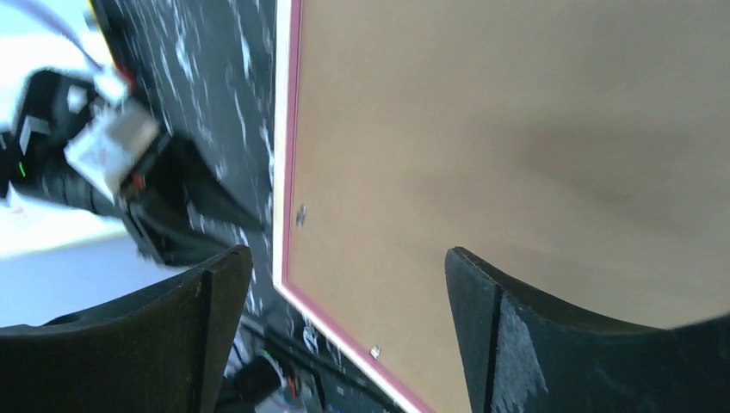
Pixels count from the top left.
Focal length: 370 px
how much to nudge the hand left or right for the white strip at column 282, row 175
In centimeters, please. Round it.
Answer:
left by 6 centimeters
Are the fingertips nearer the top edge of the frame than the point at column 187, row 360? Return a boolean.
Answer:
true
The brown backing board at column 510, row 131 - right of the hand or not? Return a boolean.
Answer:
true
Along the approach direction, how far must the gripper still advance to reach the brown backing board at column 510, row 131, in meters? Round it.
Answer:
0.07 meters
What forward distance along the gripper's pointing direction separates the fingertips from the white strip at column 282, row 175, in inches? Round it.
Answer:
6 inches
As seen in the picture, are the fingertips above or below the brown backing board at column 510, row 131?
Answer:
below
